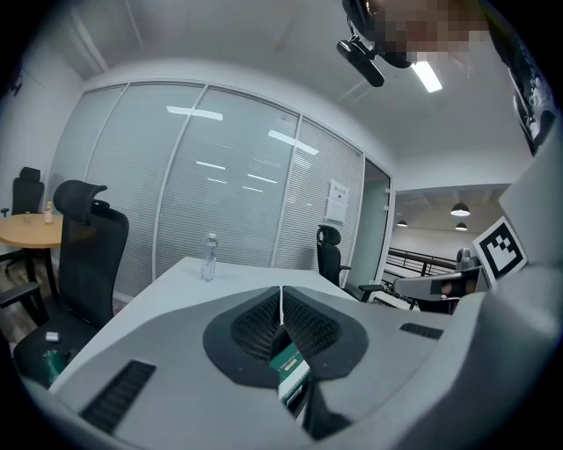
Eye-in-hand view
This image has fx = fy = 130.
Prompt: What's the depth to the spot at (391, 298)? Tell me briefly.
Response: Looks like 1.91 m.

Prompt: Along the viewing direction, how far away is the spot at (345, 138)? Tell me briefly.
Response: 1.48 m or so.

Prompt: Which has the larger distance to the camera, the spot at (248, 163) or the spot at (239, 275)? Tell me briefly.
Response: It would be the spot at (248, 163).

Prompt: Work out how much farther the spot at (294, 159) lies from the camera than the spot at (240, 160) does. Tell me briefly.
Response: My estimate is 0.17 m.

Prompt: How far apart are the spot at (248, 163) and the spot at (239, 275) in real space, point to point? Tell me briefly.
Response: roughly 0.95 m

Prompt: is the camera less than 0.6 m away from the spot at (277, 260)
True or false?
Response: False

